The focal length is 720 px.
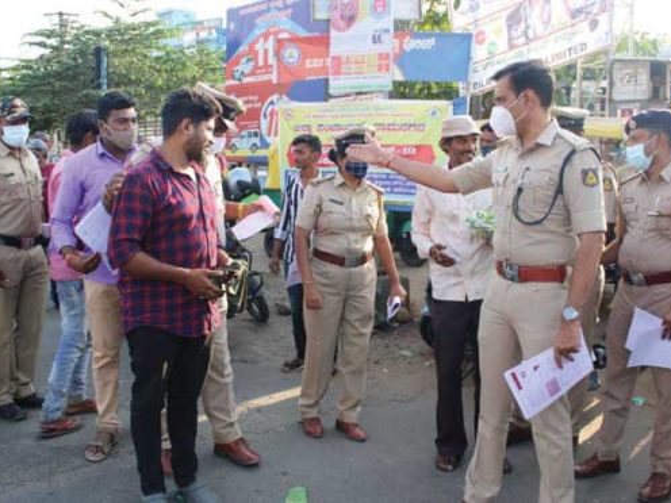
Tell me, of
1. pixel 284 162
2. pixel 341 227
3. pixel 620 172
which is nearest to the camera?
pixel 341 227

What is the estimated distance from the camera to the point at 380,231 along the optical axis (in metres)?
4.45

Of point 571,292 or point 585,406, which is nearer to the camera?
point 571,292

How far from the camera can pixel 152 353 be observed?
300 centimetres

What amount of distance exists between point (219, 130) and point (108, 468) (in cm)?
192

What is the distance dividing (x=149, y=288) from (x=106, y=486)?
1.29 metres

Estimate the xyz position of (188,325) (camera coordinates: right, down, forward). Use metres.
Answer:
(-0.62, 0.31, 3.02)

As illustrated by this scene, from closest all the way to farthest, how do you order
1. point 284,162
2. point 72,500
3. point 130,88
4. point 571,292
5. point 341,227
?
1. point 571,292
2. point 72,500
3. point 341,227
4. point 284,162
5. point 130,88

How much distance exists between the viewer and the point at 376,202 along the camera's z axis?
14.4ft

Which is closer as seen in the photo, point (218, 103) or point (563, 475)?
point (563, 475)

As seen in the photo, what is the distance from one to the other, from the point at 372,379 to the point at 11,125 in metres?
3.04

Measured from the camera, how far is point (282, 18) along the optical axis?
11.5 metres

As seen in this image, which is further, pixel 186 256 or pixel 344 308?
pixel 344 308

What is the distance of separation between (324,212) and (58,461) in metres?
2.02

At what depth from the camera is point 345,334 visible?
432 centimetres

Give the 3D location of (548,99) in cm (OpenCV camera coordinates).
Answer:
(87, -62, 294)

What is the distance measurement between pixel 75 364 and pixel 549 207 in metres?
2.98

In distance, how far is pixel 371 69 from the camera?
7971 millimetres

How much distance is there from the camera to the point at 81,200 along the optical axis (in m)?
3.85

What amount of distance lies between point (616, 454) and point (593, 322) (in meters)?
0.81

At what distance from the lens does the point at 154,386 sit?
10.0 feet

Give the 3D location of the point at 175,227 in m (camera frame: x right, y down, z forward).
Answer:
(-0.67, -0.10, 2.97)

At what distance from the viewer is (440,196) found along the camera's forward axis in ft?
13.0
